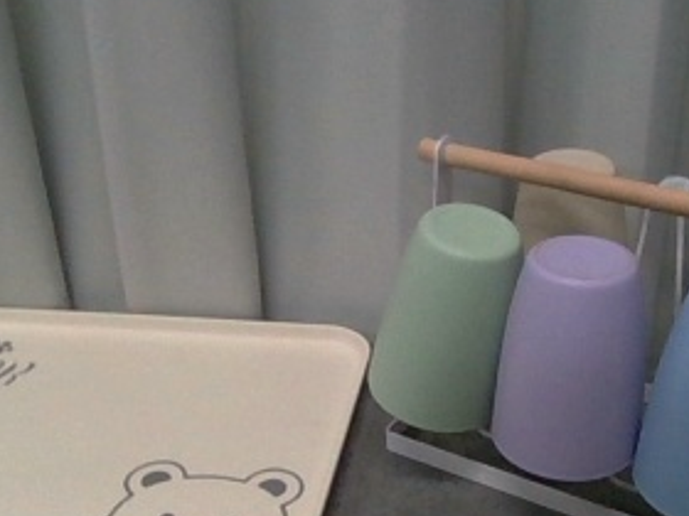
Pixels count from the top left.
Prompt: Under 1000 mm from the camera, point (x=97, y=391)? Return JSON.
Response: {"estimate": true}

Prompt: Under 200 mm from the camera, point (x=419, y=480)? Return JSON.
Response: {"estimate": false}

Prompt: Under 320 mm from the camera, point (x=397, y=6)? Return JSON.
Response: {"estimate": false}

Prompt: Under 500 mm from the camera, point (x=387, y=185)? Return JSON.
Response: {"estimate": false}

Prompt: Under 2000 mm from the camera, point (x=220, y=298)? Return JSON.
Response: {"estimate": true}

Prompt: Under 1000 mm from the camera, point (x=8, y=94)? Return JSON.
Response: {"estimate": true}

